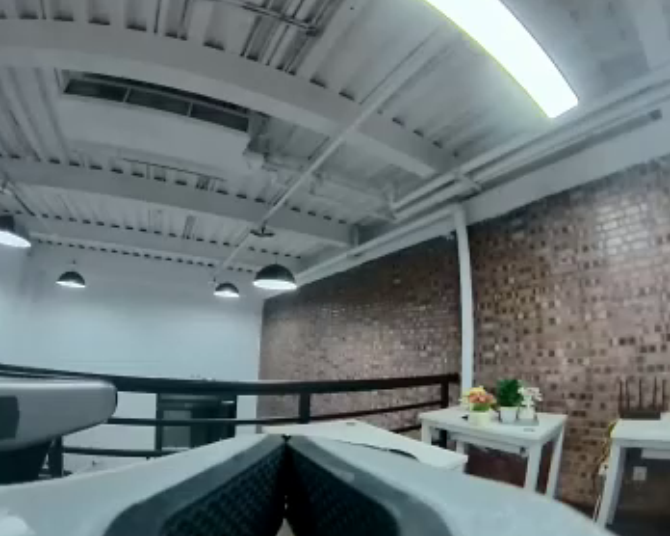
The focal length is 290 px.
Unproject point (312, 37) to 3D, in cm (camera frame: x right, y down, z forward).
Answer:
(-9.2, -141.1, 154.5)

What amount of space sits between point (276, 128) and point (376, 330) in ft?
8.359

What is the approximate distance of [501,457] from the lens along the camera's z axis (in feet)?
6.520

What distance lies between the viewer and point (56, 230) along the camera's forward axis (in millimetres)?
3319

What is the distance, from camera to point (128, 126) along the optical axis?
163.3 cm

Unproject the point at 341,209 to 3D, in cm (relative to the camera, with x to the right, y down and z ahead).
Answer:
(9.5, -76.5, 379.2)

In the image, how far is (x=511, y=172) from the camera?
2441 mm

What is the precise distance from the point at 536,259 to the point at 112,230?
543.3cm

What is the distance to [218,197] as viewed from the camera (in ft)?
10.367

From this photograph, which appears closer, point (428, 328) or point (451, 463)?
point (451, 463)

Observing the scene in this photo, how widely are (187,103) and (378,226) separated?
2.805 metres

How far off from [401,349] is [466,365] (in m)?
0.921

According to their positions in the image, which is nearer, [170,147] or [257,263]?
[170,147]

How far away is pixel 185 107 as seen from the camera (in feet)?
5.681

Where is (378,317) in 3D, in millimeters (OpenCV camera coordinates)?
(545, 606, 3607)

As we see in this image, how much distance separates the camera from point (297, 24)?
1416 millimetres

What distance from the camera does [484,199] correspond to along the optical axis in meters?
2.634

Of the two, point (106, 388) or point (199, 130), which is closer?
point (106, 388)

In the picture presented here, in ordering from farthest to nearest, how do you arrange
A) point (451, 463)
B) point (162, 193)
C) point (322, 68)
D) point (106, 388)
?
point (162, 193) → point (322, 68) → point (451, 463) → point (106, 388)

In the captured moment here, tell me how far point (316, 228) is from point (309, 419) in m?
2.670

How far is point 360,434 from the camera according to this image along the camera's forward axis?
1.353 m

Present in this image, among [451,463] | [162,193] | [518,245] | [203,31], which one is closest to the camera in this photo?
[451,463]

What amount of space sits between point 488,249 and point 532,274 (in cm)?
47.9
